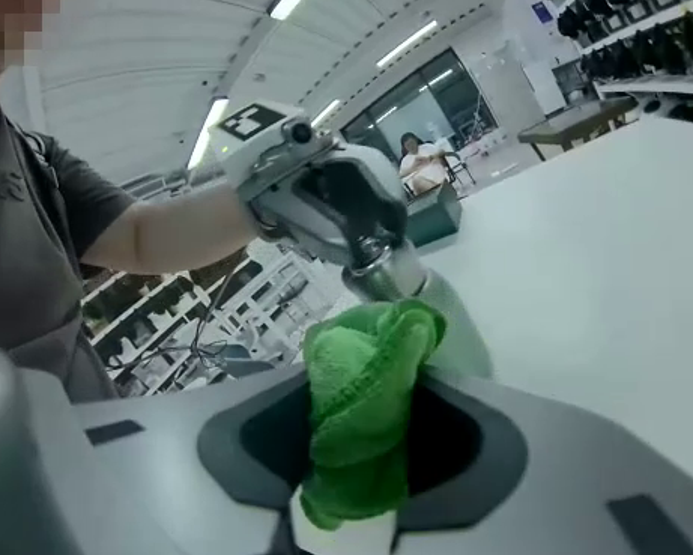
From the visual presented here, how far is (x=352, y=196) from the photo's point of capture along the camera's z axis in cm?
18.5

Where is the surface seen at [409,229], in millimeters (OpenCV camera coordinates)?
(130, -98, 447)

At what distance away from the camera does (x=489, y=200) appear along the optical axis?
41.5 centimetres

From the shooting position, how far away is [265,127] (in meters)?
0.162

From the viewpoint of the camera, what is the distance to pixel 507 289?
22.2 centimetres

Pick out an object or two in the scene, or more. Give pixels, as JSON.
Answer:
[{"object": "cloth", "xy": [367, 364]}]

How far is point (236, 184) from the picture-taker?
0.171m

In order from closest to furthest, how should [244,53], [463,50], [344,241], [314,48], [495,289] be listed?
[344,241], [495,289], [244,53], [314,48], [463,50]

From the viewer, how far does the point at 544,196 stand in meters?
0.288

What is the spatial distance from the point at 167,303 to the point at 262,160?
3271 millimetres

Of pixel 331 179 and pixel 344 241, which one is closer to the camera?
pixel 344 241

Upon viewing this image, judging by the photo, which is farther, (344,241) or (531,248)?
(531,248)

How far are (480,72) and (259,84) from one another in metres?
4.091

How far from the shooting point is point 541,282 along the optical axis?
0.632 feet

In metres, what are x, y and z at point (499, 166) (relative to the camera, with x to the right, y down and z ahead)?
(2.459, -1.753, 2.904)

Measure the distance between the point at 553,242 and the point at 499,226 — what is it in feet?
0.375

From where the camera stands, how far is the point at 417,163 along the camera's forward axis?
237.3 centimetres

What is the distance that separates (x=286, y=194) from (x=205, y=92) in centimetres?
310.8
